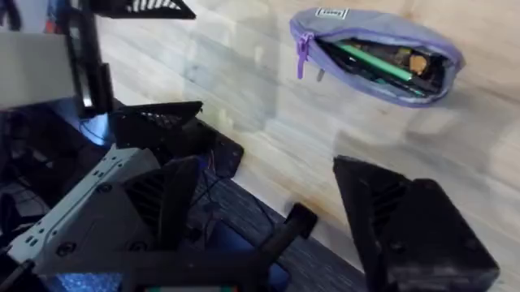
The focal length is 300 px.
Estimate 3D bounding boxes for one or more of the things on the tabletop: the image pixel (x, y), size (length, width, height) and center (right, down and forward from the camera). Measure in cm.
- gray pencil case: [434, 62], [19.6, 9.1, 9.9], [13.7, -11.6, 36.8] cm

